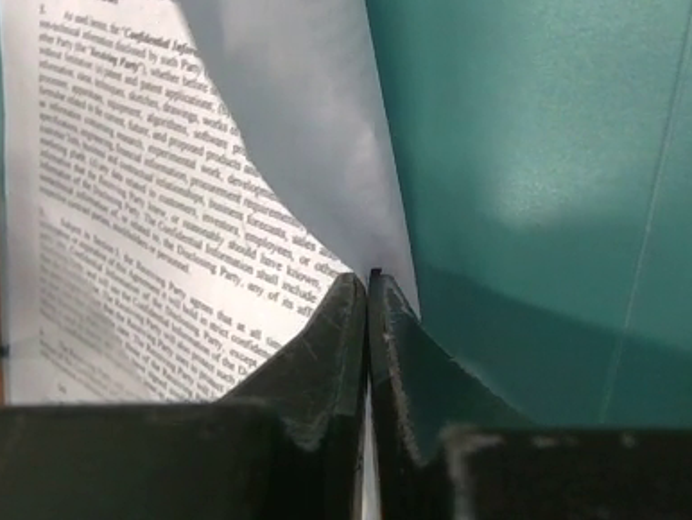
- Give the depth of the spot at [162, 273] relative to the camera. Use a full sentence.
- The spot at [162, 273] sits 20.5 cm from the camera.
- The spot at [630, 212] and the spot at [303, 165]: which of them is farther from the lens? Use a full sentence.
- Ranking the spot at [630, 212] and the spot at [303, 165] by depth, the farther comes out as the spot at [303, 165].
- what's the real distance the spot at [336, 246] to the spot at [513, 275]
Use a full sentence.
- Between the spot at [336, 246] and the spot at [513, 275], the distance is 4.0 cm.
- For this image, determine the depth of the spot at [336, 246]. Use a full sentence.
- The camera sees the spot at [336, 246] at a depth of 15.7 cm.
- Depth estimate for the spot at [241, 72], please. Use a full sentence.
- The estimated depth of the spot at [241, 72] from the camera is 15.9 cm.
- Along the viewing direction, how far away is the spot at [47, 286]? Use a full sentence.
- Looking through the camera, the spot at [47, 286] is about 24.9 cm away.
- Tell me the distance from the camera to the spot at [513, 275]. Use a full sentence.
- The depth of the spot at [513, 275] is 13.7 cm.
